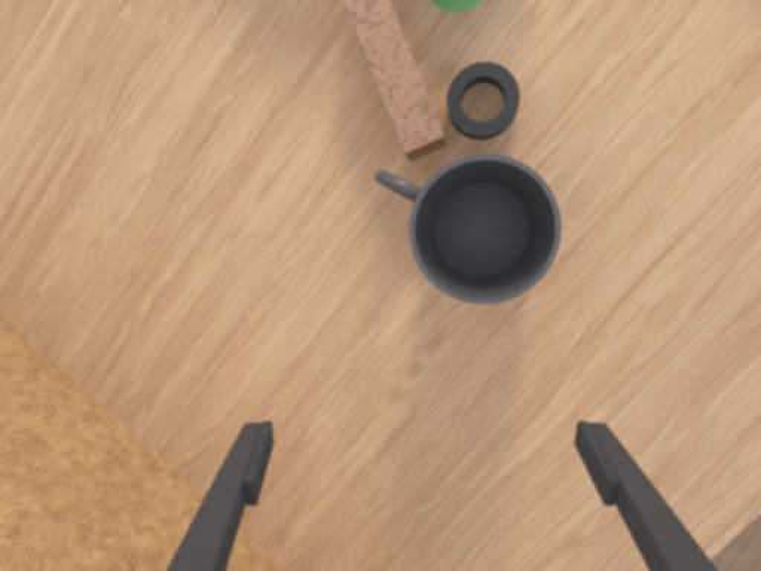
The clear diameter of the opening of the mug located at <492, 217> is 8.2 cm.
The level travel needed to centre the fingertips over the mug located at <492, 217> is 5.2 cm.
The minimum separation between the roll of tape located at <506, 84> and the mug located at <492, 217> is 2.8 cm.
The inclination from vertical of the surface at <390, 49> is 90 deg.
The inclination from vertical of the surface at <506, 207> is 90 deg.
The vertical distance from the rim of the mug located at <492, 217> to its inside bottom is 9.7 cm.
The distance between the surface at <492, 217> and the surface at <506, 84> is 9.6 cm.
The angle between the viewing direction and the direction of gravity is 11 deg.
